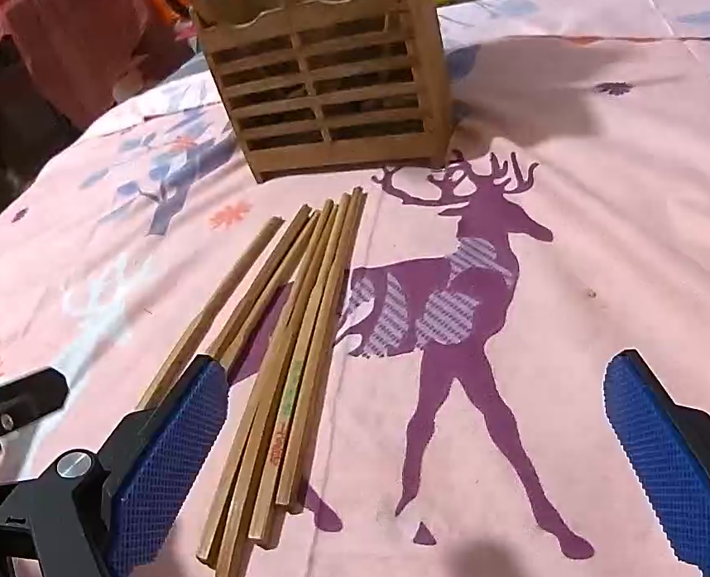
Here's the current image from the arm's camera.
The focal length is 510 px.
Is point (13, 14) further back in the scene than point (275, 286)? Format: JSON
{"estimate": true}

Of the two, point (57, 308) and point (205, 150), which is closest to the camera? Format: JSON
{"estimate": "point (57, 308)"}

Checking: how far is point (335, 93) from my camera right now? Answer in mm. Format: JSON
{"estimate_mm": 296}

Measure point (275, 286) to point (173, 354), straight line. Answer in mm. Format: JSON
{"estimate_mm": 65}

